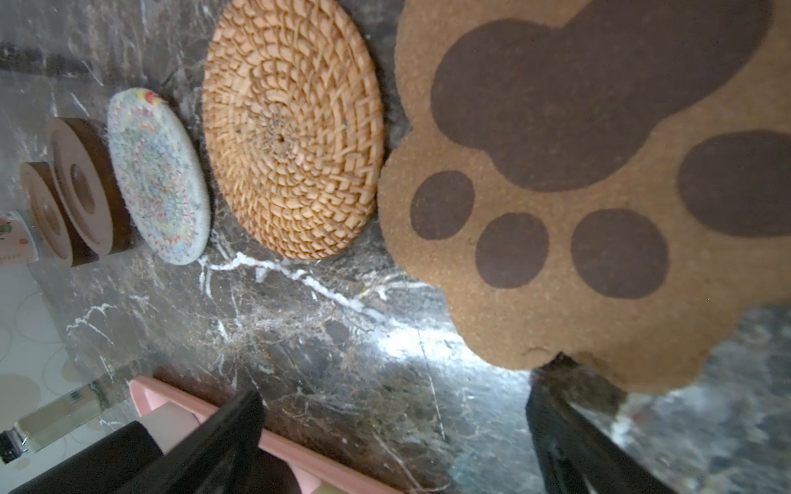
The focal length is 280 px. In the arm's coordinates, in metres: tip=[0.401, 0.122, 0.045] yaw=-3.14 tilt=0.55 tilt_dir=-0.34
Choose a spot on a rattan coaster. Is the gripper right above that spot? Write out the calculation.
Rattan coaster: at (292, 101)
Where the gripper would land: (427, 350)
Error right in the image ≈ -0.060 m
Error up in the image ≈ 0.095 m
Image right, in the arm's axes = (cos(yaw), sin(yaw)) = (cos(-3.14), sin(-3.14)) = (-1.000, -0.002)
Image up, in the arm's axes = (-sin(yaw), cos(yaw)) = (0.002, -1.000)
Move = error right × image right + error up × image up = -0.060 × (-1.000, -0.002) + 0.095 × (0.002, -1.000) = (0.060, -0.095) m
New position = tip + move = (0.401, 0.122) + (0.060, -0.095) = (0.461, 0.027) m
Distance to move = √(0.060² + (-0.095)²) = 0.112 m
Lined up (within 0.02 m)? 0.112 ≥ 0.02, so no
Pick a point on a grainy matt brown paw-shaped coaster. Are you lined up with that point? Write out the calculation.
Grainy matt brown paw-shaped coaster: at (586, 182)
Where the gripper would land: (427, 350)
Error right in the image ≈ 0.045 m
Error up in the image ≈ 0.070 m
Image right, in the arm's axes = (cos(yaw), sin(yaw)) = (cos(-3.14), sin(-3.14)) = (-1.000, -0.002)
Image up, in the arm's axes = (-sin(yaw), cos(yaw)) = (0.002, -1.000)
Move = error right × image right + error up × image up = 0.045 × (-1.000, -0.002) + 0.070 × (0.002, -1.000) = (-0.045, -0.070) m
New position = tip + move = (0.401, 0.122) + (-0.045, -0.070) = (0.356, 0.052) m
Distance to move = √((-0.045)² + (-0.070)²) = 0.083 m
Lined up (within 0.02 m)? 0.083 ≥ 0.02, so no
